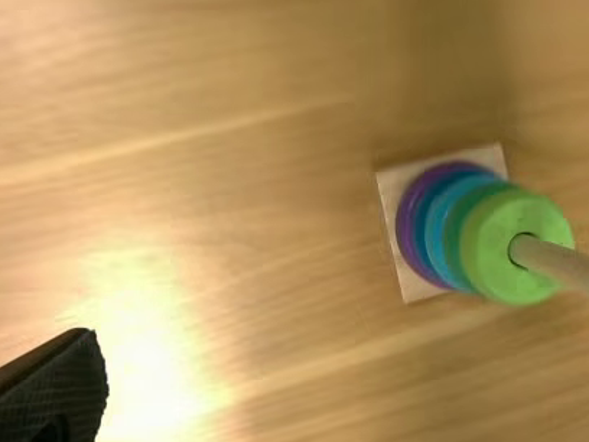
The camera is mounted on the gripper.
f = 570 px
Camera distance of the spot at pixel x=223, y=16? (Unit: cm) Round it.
34 centimeters.

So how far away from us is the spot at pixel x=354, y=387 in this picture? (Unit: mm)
374 millimeters.

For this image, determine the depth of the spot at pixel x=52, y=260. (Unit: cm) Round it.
35 centimeters.

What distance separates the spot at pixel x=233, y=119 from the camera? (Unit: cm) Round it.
35 centimeters.

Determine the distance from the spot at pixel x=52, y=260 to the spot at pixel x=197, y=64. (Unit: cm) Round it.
14 centimeters.

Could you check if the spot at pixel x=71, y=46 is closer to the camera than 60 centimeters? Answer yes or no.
Yes.

